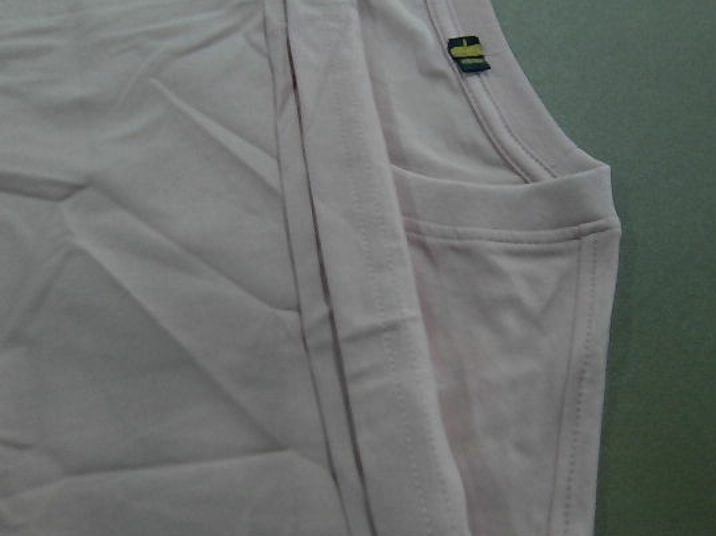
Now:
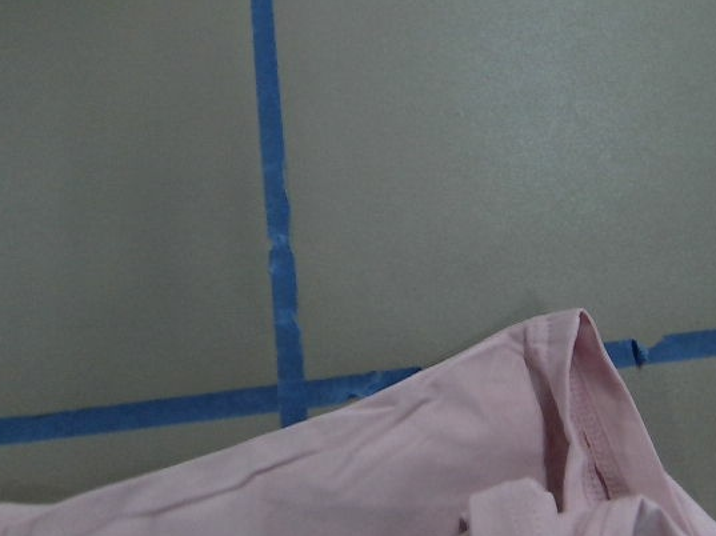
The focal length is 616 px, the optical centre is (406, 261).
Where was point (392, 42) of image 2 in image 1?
out of view
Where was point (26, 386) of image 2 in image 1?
out of view
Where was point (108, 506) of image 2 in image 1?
out of view
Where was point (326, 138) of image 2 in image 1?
out of view
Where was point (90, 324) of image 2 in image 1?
out of view
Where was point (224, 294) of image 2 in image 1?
out of view
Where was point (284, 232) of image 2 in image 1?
out of view
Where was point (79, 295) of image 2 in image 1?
out of view
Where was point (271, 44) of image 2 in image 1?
out of view
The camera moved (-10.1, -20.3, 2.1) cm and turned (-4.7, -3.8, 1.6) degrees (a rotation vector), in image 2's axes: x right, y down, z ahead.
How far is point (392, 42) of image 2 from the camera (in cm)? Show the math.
In image 1: out of view, so can't triangulate
Depth by eye ≈ 27.1 cm
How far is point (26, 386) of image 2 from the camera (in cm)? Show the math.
In image 1: out of view, so can't triangulate
Depth by eye ≈ 22.8 cm
